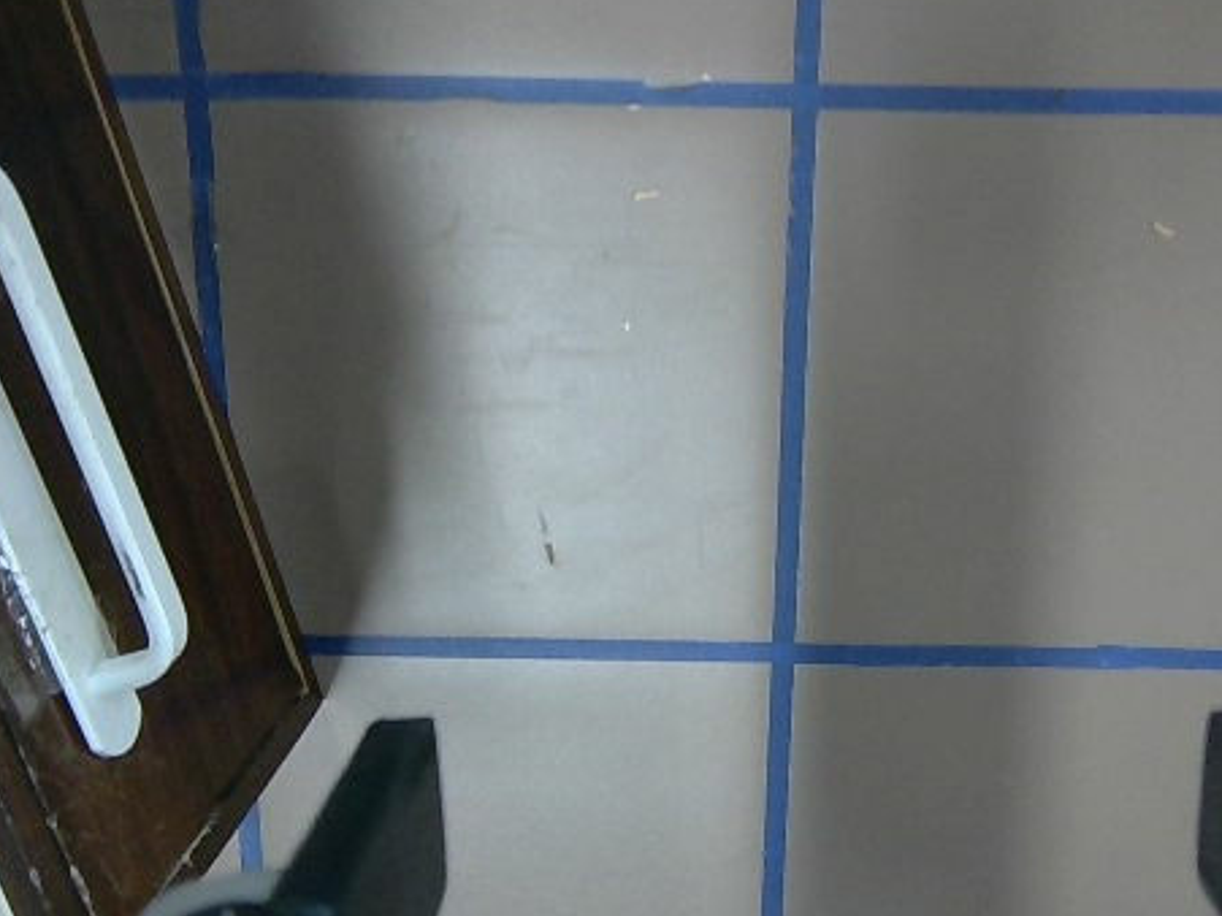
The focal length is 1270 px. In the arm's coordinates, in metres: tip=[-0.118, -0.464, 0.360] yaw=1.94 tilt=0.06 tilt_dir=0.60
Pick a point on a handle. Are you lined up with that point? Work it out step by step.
Handle: at (82, 418)
Going straight down, the gripper lands at: (765, 296)
Offset right in the picture ≈ -0.194 m
Offset up in the picture ≈ -0.005 m
Picture right, in the arm's axes = (cos(yaw), sin(yaw)) = (cos(1.94), sin(1.94)) = (-0.361, 0.933)
Picture up, in the arm's axes = (-sin(yaw), cos(yaw)) = (-0.933, -0.361)
Move = offset right × picture right + offset up × picture up = -0.194 × (-0.361, 0.933) + (-0.005) × (-0.933, -0.361) = (0.075, -0.179) m
Target = tip + move = (-0.118, -0.464) + (0.075, -0.179) = (-0.043, -0.643) m
Length of the move = √(0.075² + (-0.179)²) = 0.194 m
Lined up (within 0.02 m)? 0.194 ≥ 0.02, so no
